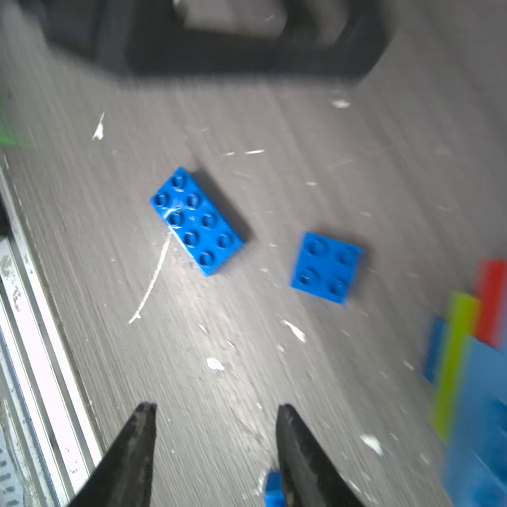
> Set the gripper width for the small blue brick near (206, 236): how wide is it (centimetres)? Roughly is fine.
3
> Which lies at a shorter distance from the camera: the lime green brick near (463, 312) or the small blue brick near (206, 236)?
lime green brick
